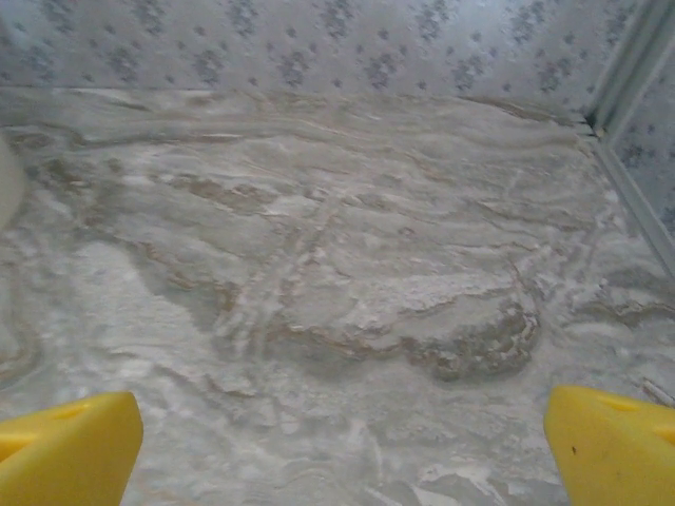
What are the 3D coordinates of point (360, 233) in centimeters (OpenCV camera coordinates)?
(2.1, -1.9, 39.9)

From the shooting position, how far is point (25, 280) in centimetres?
35.9

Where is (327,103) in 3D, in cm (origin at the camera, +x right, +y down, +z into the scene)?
(-1.5, -20.1, 55.3)

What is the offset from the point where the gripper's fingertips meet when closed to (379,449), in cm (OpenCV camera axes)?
(2.6, 9.5, 17.8)

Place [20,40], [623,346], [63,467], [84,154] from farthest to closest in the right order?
[20,40] > [84,154] > [623,346] > [63,467]

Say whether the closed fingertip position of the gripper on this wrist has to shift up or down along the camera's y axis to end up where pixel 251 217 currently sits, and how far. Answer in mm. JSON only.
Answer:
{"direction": "up", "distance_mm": 71}

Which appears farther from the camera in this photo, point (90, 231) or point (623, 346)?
point (90, 231)

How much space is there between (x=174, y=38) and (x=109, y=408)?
56.4 cm

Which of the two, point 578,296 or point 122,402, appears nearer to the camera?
point 122,402

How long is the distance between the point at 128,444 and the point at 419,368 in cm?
24.8

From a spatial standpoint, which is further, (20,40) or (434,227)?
(20,40)

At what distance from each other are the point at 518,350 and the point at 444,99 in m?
0.38

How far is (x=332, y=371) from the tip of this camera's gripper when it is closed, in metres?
0.22

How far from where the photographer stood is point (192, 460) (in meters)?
0.27

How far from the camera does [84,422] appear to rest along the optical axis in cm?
7.6

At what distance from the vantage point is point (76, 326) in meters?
0.33

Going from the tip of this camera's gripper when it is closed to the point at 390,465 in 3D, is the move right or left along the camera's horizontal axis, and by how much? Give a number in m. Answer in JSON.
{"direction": "right", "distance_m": 0.033}

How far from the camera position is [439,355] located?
12.45 inches

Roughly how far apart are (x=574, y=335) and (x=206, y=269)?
0.32m

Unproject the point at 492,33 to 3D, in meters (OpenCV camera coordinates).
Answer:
(0.190, -0.274, 0.507)

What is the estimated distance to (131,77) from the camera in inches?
22.29

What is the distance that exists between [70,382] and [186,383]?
85 millimetres

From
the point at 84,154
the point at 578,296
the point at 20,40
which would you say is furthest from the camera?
the point at 20,40

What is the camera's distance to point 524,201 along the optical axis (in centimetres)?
43.1

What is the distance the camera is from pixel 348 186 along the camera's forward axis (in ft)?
1.46

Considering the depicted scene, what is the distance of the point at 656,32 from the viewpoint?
478mm

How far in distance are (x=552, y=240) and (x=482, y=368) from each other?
0.16 meters
